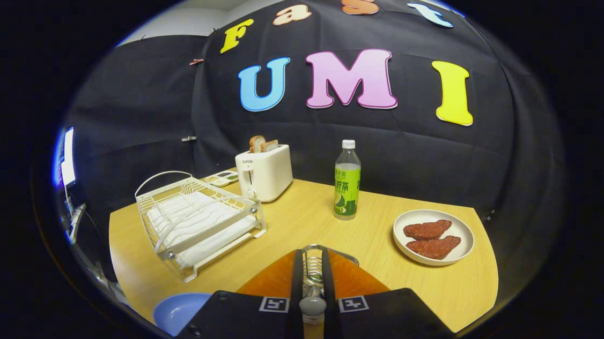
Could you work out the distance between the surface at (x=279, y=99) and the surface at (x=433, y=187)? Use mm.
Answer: The distance is about 733 millimeters.
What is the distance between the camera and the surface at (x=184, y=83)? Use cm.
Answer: I'd estimate 81.6 centimeters.
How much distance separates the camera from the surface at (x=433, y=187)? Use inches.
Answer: Somewhere near 19.9 inches.
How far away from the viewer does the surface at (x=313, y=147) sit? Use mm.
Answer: It's roughly 690 millimeters from the lens.
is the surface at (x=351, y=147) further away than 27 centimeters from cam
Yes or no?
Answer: yes
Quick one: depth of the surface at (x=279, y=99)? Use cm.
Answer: The depth is 69.5 centimeters.
